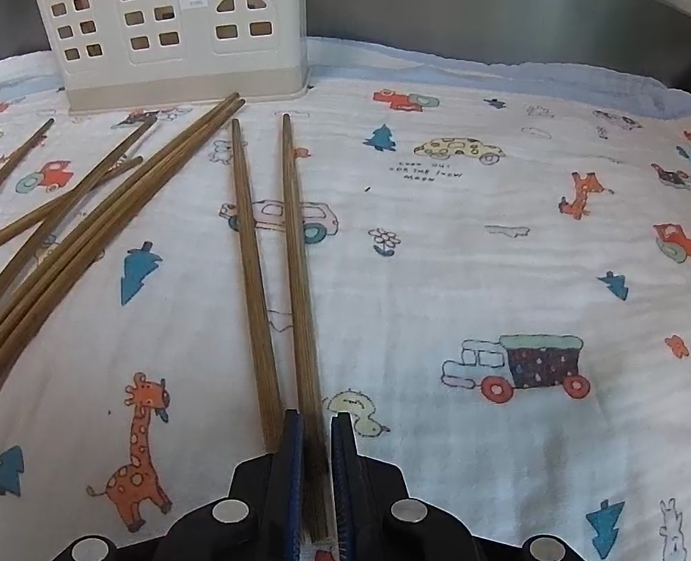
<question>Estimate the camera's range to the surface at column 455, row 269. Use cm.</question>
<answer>roughly 18.3 cm</answer>
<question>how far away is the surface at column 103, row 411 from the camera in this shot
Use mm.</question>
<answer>roughly 132 mm</answer>
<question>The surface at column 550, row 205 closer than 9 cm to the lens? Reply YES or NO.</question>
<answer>NO</answer>
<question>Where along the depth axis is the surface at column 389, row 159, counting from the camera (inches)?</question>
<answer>roughly 9.4 in</answer>
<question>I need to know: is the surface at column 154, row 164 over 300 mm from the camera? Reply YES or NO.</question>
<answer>NO</answer>
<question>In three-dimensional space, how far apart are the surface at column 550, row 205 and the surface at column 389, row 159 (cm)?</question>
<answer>roughly 8.9 cm</answer>
